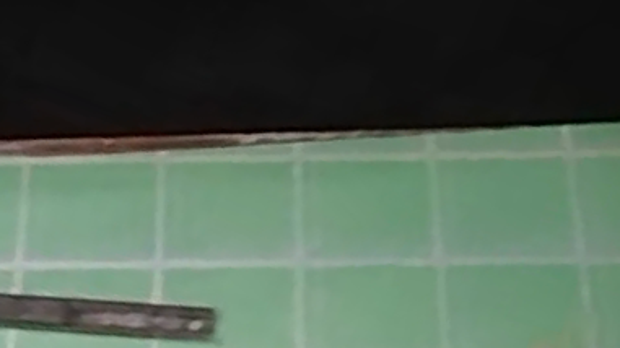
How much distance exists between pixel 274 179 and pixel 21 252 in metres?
0.09

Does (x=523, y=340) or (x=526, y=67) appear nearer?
(x=523, y=340)

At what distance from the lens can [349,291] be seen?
0.33m

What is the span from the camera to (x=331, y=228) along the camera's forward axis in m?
0.34

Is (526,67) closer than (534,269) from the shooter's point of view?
No

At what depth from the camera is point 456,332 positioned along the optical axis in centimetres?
32.7

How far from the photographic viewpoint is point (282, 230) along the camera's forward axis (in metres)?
0.34

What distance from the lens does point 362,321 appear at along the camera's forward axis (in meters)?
0.33

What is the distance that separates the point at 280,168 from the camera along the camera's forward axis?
0.35 meters

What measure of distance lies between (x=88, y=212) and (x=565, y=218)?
0.544ft

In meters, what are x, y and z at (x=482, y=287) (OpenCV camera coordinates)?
(0.058, 0.038, 0.334)

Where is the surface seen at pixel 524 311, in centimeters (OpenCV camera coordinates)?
(7.1, 4.6, 33.1)

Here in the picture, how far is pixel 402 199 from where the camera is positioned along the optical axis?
13.57 inches

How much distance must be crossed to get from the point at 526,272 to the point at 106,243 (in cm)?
14.4

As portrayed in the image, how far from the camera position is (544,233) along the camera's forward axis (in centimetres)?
34.3

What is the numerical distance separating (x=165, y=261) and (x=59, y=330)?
0.139 feet

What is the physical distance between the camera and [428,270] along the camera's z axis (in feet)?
1.10

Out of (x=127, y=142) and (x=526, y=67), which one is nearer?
(x=127, y=142)

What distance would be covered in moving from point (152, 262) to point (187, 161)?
0.04m

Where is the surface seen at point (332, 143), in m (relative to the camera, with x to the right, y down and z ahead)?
(0.008, -0.011, 0.351)

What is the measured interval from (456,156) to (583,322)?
0.07 meters
